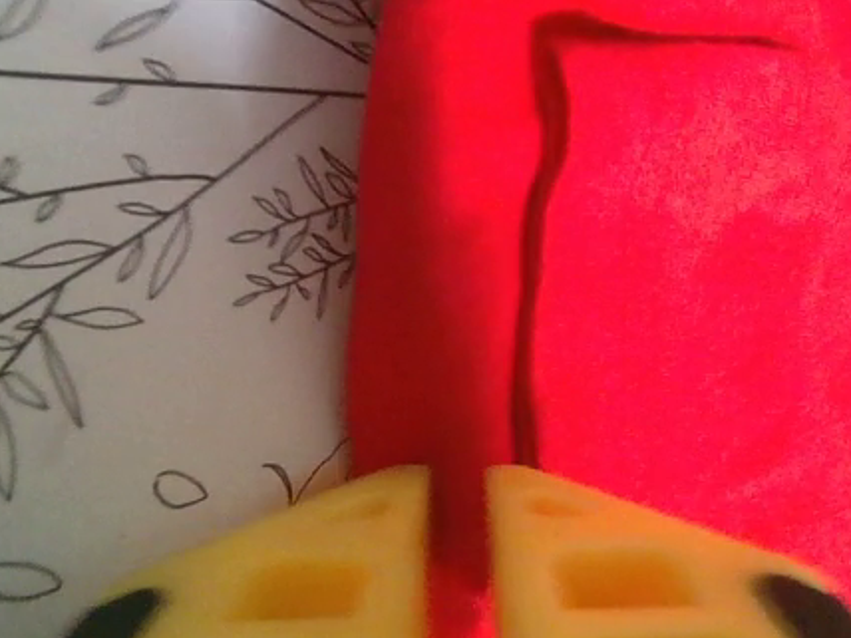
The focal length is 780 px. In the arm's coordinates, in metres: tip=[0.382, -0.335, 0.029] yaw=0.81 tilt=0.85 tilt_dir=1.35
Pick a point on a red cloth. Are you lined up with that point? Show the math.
Red cloth: at (692, 159)
Going straight down, the gripper lands at: (461, 499)
Offset right in the image ~ 0.051 m
Offset up in the image ~ 0.040 m
Image right, in the arm's axes = (cos(yaw), sin(yaw)) = (cos(0.81), sin(0.81)) = (0.689, 0.724)
Image up, in the arm's axes = (-sin(yaw), cos(yaw)) = (-0.724, 0.689)
Move = offset right * image right + offset up * image up = 0.051 * (0.689, 0.724) + 0.040 * (-0.724, 0.689) = (0.006, 0.064) m
Target = tip + move = (0.382, -0.335) + (0.006, 0.064) = (0.388, -0.271) m
Distance to move = sqrt(0.006**2 + 0.064**2) = 0.064 m
Lined up (within 0.02 m)? 0.064 >= 0.02, so no
